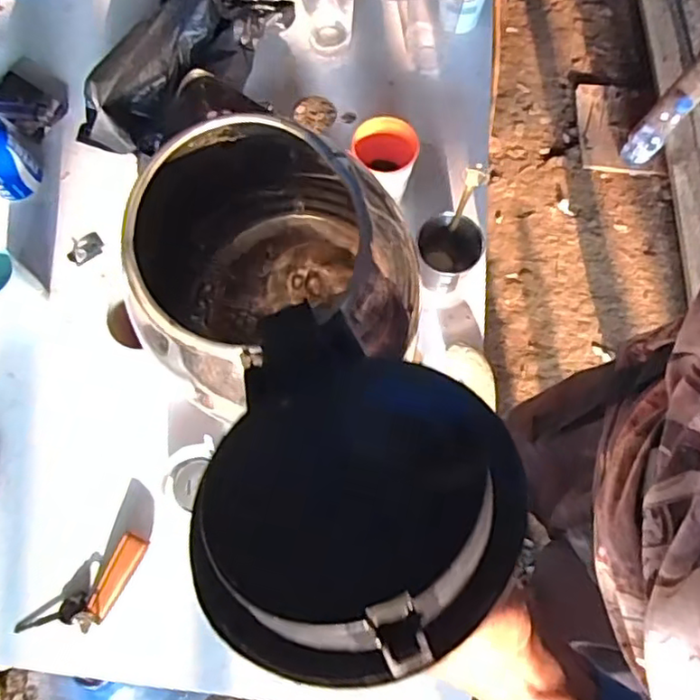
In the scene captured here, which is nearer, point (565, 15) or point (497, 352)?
point (497, 352)

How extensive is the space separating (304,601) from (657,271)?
5.100ft

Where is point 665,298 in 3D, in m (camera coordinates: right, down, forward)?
(0.745, -0.123, 1.471)

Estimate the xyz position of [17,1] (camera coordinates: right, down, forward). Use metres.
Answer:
(-0.473, -0.497, 0.851)

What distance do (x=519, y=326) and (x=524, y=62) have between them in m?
0.768

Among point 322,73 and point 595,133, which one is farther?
point 595,133

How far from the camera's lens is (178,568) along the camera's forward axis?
0.641 metres

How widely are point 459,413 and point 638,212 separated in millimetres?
1544

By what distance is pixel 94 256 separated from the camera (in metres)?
0.756

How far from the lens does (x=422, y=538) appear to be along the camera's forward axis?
0.150 m

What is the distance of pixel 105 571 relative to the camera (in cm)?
66.2

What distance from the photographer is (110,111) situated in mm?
735

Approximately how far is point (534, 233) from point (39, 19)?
1121 mm

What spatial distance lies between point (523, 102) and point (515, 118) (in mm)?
61

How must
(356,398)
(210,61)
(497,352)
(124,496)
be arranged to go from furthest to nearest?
(497,352), (210,61), (124,496), (356,398)

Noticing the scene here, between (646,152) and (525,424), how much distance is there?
0.971 m

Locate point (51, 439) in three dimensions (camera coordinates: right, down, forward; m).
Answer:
(-0.347, 0.104, 0.719)

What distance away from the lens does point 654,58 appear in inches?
63.68

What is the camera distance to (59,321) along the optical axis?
74.6 centimetres

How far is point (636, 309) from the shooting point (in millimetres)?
1455

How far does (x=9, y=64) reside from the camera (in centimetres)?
84.7

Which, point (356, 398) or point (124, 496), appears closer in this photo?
point (356, 398)

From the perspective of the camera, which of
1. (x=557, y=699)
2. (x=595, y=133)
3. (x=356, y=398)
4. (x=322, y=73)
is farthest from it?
(x=595, y=133)
